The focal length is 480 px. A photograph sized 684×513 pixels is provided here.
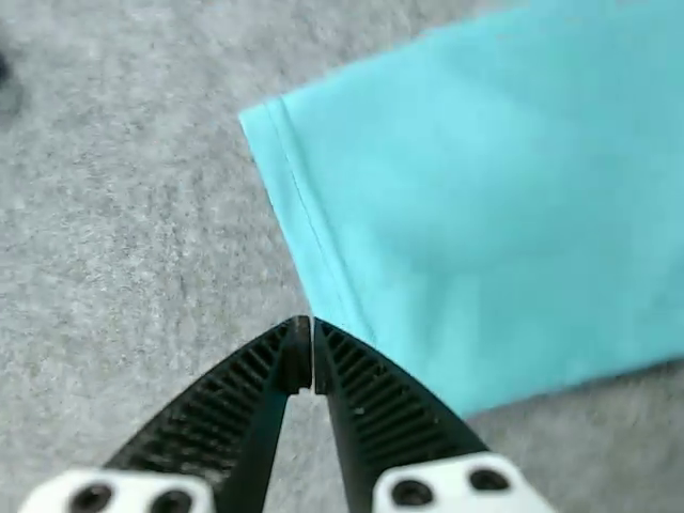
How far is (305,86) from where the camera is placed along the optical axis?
20.8 centimetres

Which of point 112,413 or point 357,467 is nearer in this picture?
point 357,467

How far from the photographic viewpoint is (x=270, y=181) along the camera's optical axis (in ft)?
0.678

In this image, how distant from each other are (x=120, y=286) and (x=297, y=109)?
4.27 inches

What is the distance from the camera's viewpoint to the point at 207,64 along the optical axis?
0.701 ft

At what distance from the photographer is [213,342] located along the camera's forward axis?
0.205m

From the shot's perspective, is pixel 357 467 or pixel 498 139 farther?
pixel 498 139

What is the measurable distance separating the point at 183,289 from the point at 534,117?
0.161 m

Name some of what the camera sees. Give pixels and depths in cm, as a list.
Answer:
- shirt (481, 213): 19.6 cm

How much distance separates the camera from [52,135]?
0.220 meters

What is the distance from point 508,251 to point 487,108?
0.192ft

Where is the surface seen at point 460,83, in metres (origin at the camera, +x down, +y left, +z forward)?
(-0.069, -0.054, 0.200)

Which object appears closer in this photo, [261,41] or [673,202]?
[673,202]

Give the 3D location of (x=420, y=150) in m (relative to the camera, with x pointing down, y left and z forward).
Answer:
(-0.042, -0.038, 0.200)

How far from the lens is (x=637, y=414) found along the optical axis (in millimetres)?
183

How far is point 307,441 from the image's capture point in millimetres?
198

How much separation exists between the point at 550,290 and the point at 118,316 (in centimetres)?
18.0

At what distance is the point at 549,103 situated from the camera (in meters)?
0.194
